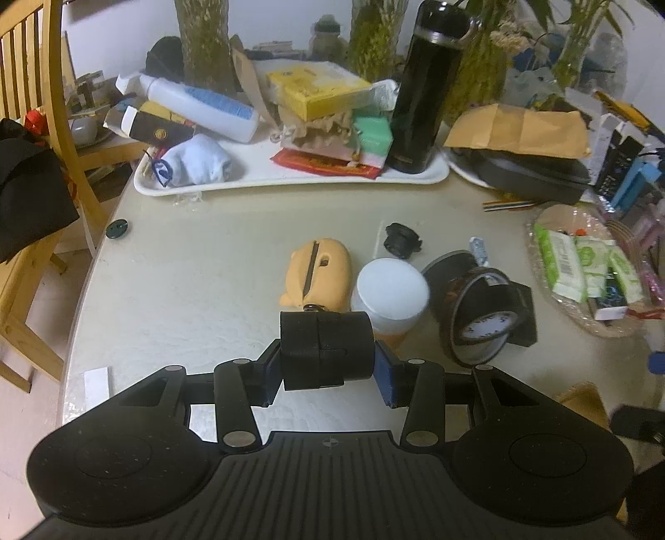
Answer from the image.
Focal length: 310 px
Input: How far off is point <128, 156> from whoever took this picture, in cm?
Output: 59.3 centimeters
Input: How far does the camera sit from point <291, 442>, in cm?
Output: 6.0 centimeters
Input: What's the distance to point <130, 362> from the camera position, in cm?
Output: 21.9 centimeters
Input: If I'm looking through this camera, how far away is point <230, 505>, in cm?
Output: 4.1 centimeters
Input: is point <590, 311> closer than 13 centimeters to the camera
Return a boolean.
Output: False
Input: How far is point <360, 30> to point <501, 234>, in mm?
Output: 350 millimeters
